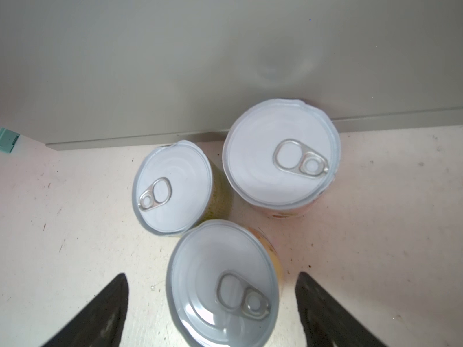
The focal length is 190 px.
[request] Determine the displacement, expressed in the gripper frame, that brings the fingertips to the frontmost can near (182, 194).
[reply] 19 millimeters to the left, 5 millimeters up and 67 millimeters forward
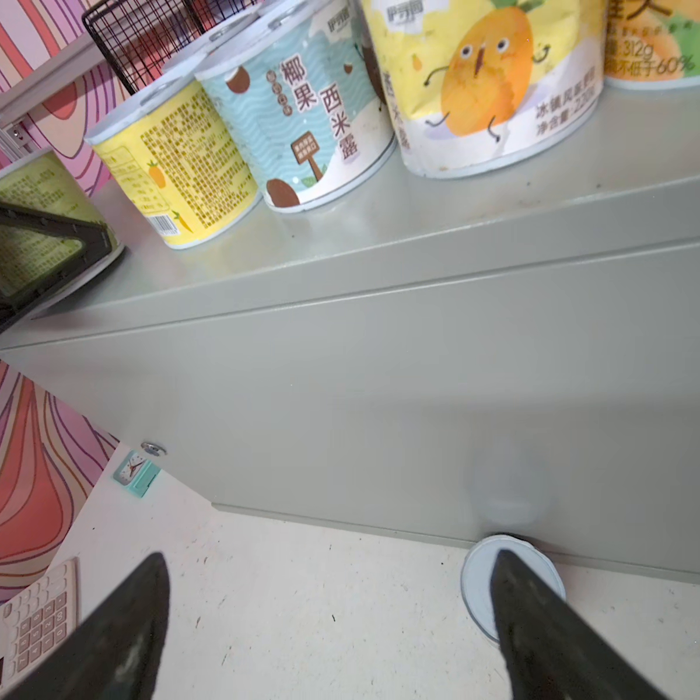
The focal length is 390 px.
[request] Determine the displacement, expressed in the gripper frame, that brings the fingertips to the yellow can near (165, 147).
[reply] 72 millimeters to the left, 84 millimeters up and 144 millimeters forward
